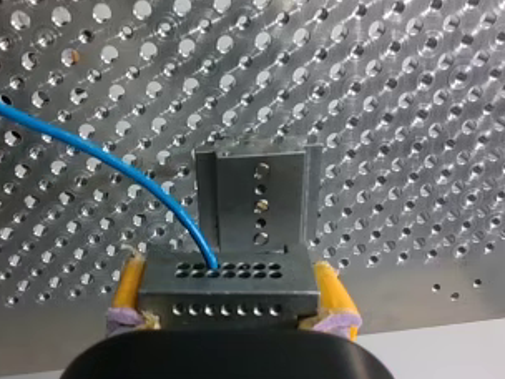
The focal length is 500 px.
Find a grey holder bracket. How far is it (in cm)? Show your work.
Location: (258, 182)
Endpoints: (198, 198), (318, 193)
Size in the image = sqrt((318 - 198)**2 + (198 - 193)**2) = 120 px
Physical size ~ 4.3 cm
Distance = focal length * physical size / size in the image = 500 * 4.3 / 120 = 17.9 cm
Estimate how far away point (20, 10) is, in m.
0.245
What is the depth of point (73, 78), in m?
0.263
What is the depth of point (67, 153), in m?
0.283
